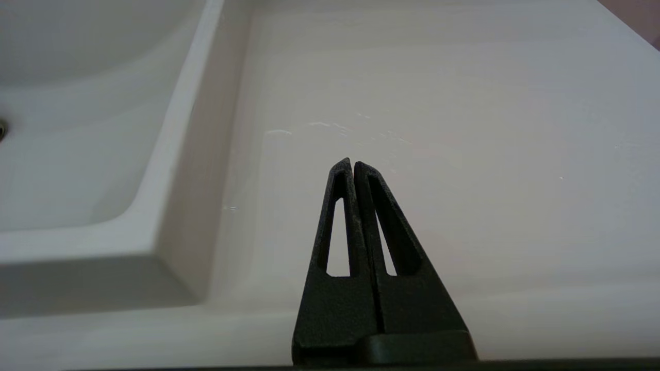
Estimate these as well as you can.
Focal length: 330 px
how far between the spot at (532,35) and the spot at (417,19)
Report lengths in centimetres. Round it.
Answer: 11 centimetres
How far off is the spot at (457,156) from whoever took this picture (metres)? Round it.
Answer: 0.24 metres
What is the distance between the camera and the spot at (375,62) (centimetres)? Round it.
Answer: 31 centimetres
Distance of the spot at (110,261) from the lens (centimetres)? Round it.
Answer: 14 centimetres
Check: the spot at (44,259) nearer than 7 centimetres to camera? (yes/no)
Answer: no
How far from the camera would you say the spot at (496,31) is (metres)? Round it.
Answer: 0.33 metres
